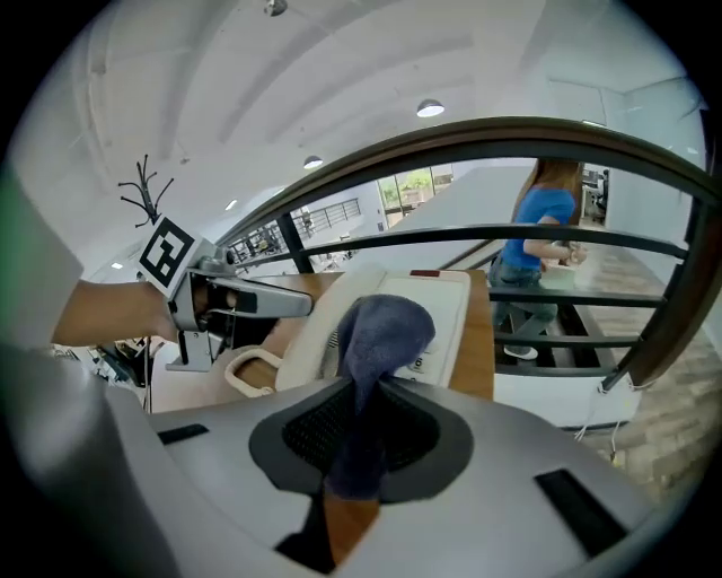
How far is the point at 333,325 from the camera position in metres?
0.170

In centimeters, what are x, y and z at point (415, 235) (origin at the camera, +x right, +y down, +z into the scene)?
(12.8, -13.8, 39.7)

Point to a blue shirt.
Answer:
(531, 209)

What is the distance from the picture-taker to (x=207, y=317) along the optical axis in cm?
13.9

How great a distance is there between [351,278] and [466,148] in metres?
0.335

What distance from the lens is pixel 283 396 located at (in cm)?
7.2

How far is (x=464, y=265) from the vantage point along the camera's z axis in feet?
6.410

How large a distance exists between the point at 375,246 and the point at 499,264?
33.91 inches

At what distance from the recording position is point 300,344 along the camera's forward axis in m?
0.166

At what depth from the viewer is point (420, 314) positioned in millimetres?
116

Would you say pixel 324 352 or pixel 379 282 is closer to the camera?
pixel 324 352

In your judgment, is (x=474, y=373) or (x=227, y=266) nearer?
(x=474, y=373)

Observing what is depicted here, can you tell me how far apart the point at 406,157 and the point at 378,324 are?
0.365m

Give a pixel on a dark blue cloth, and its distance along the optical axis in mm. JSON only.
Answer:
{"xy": [381, 331], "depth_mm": 111}

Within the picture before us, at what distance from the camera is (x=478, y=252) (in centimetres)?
179.2

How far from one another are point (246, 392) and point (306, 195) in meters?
0.510

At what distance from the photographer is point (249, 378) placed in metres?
0.227

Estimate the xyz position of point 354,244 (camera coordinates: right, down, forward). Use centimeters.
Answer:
(-2.6, -14.3, 50.3)

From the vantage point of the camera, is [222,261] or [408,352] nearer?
[408,352]
